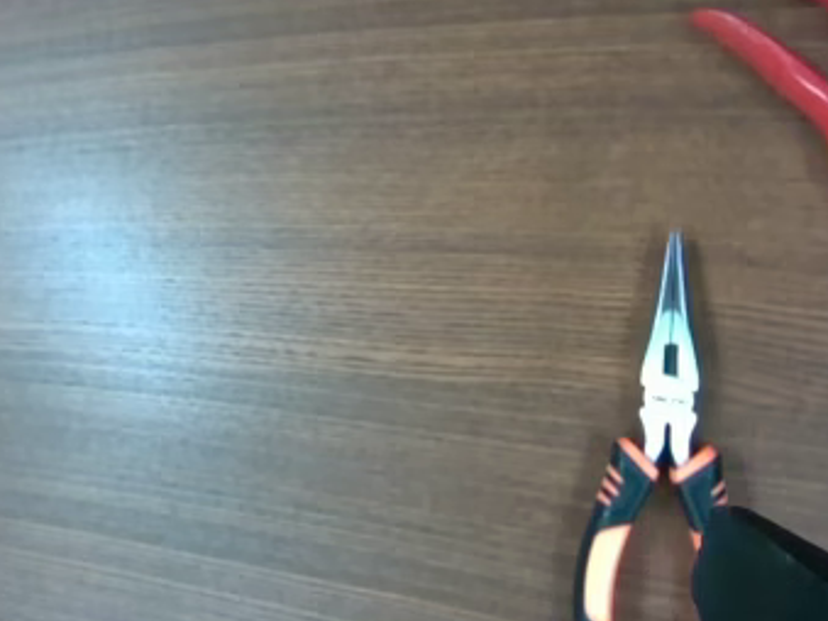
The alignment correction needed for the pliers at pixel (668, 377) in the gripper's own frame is 0.124 m to the right and 0.084 m down.
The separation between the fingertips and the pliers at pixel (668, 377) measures 0.220 m.
